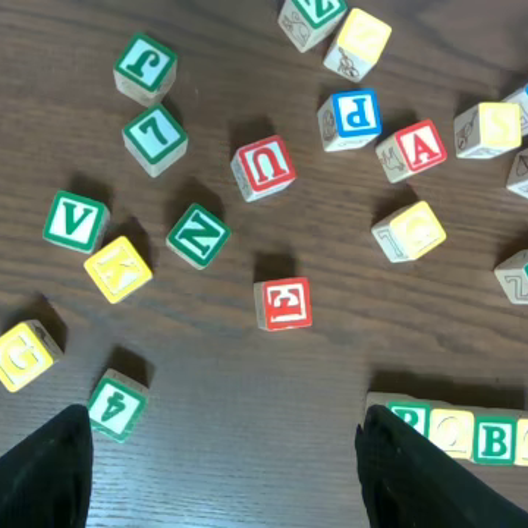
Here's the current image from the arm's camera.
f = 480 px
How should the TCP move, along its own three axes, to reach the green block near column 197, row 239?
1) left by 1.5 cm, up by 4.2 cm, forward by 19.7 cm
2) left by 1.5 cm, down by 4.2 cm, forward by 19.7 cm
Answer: 2
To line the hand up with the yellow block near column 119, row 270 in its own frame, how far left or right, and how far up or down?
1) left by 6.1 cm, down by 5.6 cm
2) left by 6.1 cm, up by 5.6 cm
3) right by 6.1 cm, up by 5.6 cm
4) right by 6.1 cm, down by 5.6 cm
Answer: 1
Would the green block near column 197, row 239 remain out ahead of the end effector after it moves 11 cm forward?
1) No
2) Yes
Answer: 2
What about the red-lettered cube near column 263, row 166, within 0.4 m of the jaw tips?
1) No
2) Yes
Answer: 2
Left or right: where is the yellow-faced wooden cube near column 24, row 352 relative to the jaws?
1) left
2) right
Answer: 1
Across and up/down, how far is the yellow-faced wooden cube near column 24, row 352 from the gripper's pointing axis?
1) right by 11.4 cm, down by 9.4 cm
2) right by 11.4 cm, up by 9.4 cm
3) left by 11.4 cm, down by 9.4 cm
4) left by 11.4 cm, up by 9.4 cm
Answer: 3
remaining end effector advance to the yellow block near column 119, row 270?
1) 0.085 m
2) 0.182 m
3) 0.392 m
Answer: 2
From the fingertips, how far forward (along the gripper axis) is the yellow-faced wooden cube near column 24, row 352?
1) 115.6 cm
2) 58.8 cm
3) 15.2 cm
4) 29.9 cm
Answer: 3
